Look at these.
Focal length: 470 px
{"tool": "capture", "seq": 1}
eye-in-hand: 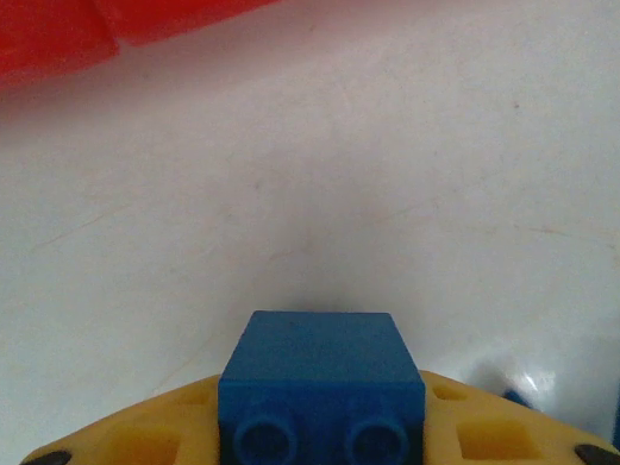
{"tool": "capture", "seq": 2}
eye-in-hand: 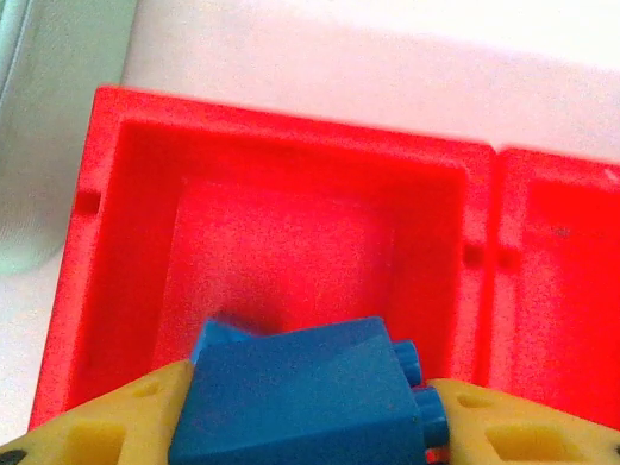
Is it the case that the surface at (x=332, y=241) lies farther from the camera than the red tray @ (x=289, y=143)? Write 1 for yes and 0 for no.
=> 1
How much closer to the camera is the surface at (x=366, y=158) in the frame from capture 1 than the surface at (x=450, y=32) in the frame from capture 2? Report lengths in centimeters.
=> 10.4cm
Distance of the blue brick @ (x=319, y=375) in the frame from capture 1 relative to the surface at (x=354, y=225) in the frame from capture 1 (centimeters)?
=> ~5.5cm
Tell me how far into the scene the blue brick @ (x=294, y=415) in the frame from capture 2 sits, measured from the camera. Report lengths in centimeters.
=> ~7.1cm
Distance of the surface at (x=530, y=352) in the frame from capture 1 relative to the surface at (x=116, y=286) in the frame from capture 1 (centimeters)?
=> ~11.1cm
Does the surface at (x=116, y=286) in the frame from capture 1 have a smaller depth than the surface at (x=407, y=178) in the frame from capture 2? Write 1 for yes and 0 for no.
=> 1
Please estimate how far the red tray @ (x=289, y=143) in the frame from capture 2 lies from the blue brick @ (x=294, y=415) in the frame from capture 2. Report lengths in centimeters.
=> ~8.5cm
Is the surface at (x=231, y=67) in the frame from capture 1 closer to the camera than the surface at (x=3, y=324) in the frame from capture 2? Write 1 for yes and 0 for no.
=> 1
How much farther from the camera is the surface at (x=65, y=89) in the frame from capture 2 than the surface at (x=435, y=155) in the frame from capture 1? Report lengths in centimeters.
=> 4.7cm
